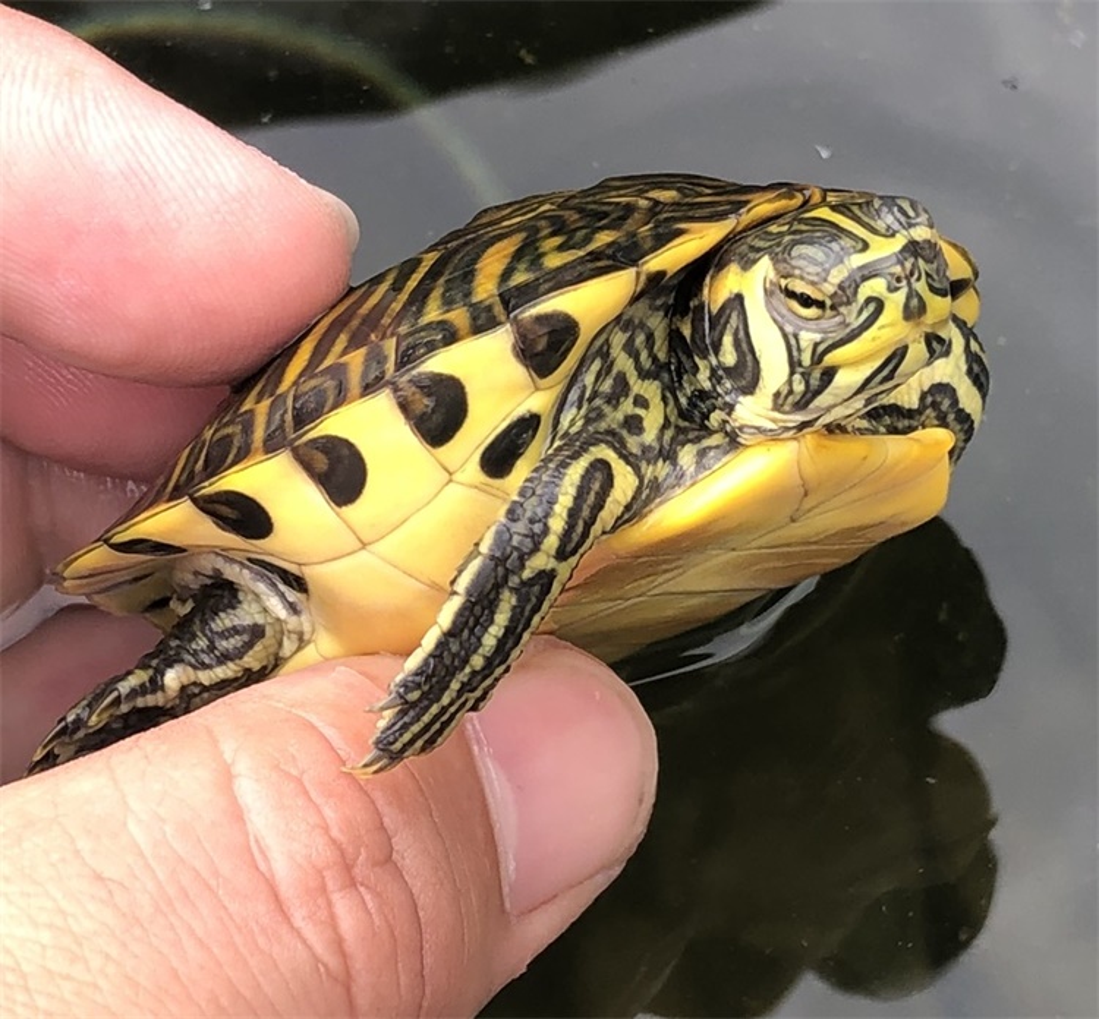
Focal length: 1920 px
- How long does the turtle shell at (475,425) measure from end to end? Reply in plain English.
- The physical length of the turtle shell at (475,425) comes to roughly 2.0 in.
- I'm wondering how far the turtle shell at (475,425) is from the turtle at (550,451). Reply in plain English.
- The distance from the turtle at (550,451) to the turtle shell at (475,425) is 0.2 in.
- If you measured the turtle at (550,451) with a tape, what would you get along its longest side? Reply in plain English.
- The object referred to as the turtle at (550,451) is roughly 2.4 in long.
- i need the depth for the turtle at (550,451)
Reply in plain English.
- The turtle at (550,451) sits 4.3 in from the camera.
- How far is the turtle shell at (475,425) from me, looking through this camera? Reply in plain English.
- Looking through the camera, the turtle shell at (475,425) is about 4.3 in away.
